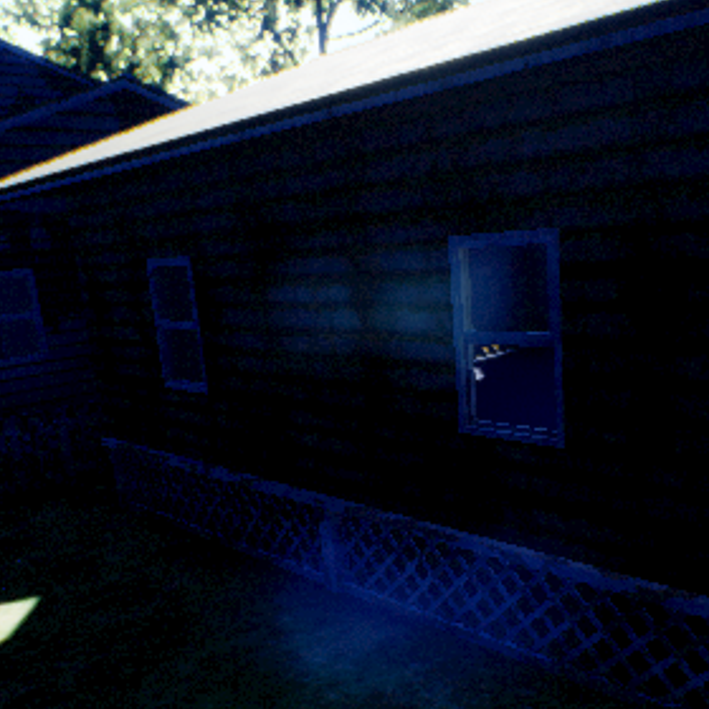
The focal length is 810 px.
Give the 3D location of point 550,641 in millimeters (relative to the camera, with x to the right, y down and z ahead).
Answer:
(1756, 2563, 6904)

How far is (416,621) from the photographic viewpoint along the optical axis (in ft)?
24.8

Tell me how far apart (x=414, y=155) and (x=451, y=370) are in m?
1.74

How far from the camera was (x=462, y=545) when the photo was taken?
6719 millimetres

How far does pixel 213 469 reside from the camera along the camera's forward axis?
31.8 feet

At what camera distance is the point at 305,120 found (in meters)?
5.69

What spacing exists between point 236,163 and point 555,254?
13.1 feet

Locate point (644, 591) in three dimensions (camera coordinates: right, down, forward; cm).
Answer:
(204, 166, 543)

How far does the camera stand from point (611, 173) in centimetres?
535

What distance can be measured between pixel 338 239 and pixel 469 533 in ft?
9.47

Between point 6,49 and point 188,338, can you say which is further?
point 6,49

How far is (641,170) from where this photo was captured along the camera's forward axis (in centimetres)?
519

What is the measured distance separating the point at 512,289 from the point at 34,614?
40.5 feet

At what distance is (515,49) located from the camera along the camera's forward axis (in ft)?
14.0

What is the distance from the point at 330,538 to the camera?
8.31m

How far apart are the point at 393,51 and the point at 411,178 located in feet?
5.41

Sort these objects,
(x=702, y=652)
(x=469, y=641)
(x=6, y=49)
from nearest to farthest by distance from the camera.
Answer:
(x=702, y=652), (x=469, y=641), (x=6, y=49)

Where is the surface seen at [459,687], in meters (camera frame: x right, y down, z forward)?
(0.86, 2.72, 6.32)

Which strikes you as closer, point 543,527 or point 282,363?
point 543,527

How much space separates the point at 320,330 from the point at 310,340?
0.20 meters

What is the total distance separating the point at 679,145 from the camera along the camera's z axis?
16.3ft

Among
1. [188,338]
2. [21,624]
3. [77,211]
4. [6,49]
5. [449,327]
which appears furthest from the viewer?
[6,49]

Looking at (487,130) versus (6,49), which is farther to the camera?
(6,49)
